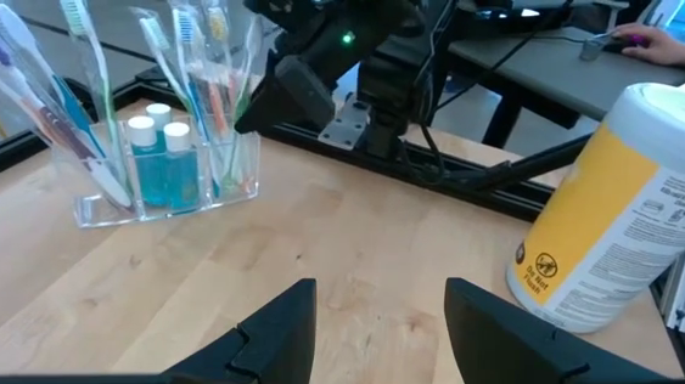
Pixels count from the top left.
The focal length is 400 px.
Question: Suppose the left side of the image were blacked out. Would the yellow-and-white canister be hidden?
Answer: No.

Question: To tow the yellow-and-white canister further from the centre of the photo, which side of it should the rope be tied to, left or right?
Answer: Right.

